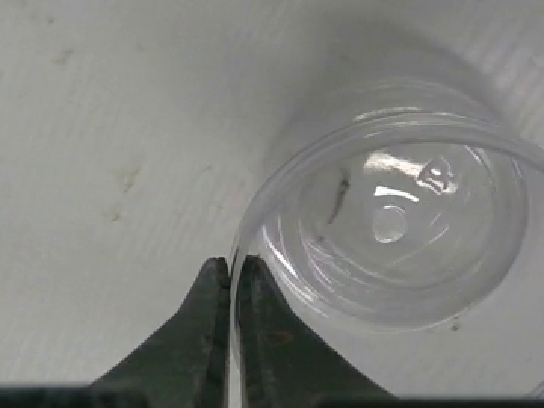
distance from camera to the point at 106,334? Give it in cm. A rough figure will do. 22 cm
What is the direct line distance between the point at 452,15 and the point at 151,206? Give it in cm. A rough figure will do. 10 cm
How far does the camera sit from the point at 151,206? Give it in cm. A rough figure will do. 20 cm
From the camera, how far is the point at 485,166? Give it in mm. 178 mm
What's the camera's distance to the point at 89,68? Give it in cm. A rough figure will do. 19 cm
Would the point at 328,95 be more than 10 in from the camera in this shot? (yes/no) No
